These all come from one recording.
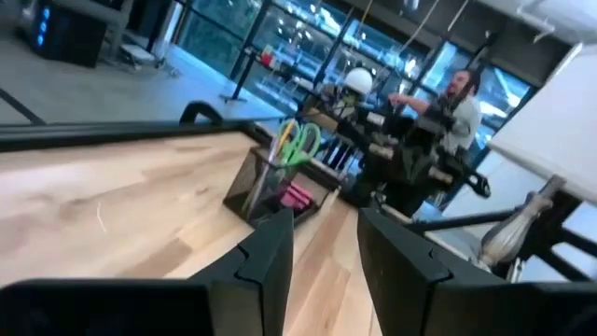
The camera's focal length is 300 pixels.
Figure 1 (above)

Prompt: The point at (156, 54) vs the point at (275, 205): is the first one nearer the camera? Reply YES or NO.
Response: NO

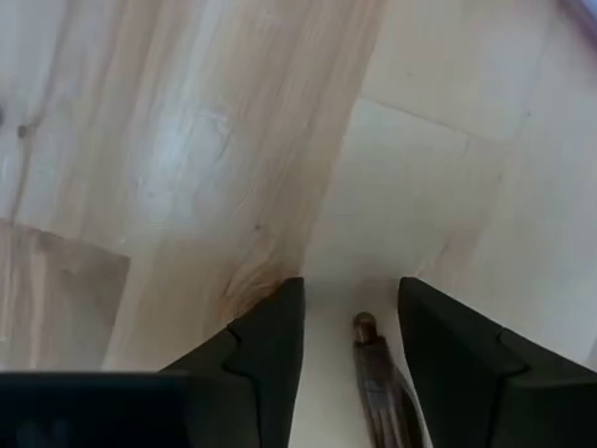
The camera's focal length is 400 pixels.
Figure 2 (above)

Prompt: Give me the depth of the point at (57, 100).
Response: ~101mm

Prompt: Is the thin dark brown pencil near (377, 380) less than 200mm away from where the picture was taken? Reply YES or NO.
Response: YES

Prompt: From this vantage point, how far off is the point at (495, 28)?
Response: ~101mm

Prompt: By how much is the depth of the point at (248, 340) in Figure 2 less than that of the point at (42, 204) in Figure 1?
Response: 223mm

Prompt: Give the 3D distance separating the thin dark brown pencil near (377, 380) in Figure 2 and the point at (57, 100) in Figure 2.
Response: ~108mm

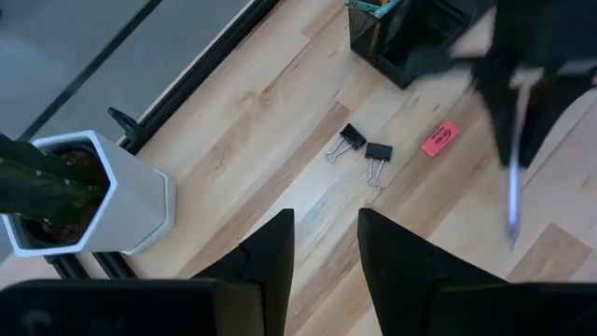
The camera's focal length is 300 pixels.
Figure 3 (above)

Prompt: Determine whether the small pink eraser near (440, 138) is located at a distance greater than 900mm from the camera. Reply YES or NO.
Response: NO

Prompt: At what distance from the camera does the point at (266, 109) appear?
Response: ~450mm

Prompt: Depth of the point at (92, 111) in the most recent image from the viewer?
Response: ~1589mm

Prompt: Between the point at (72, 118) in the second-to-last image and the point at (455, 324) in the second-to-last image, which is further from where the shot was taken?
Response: the point at (72, 118) in the second-to-last image

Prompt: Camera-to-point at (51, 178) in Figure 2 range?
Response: ~102mm

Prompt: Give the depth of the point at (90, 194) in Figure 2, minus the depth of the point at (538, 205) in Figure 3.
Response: -248mm

